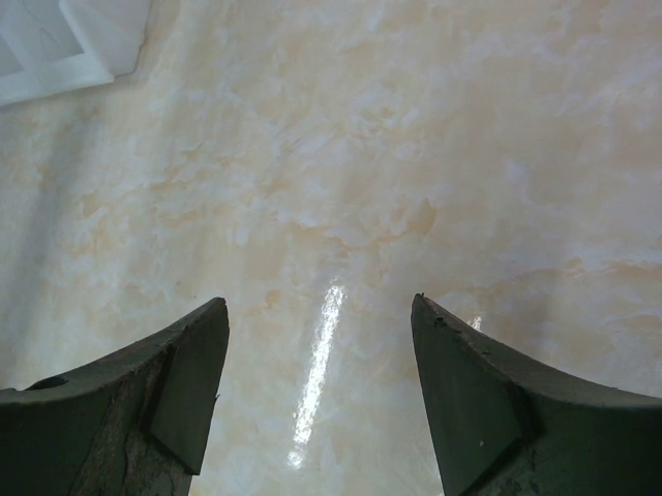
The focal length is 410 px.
Question: the spot at pixel <468, 141> or the spot at pixel <601, 239> nearer to camera
Answer: the spot at pixel <601, 239>

Question: The spot at pixel <391, 285> closer than the spot at pixel <533, 279>? Write 1 for yes and 0 for no.
Answer: 0

Question: Which is closer to the camera if you compare the spot at pixel <43, 326> and the spot at pixel <374, 148>?
Answer: It's the spot at pixel <374, 148>.

Question: What's the camera's distance to the spot at pixel <465, 36> (inches)?
Answer: 9.3 in.

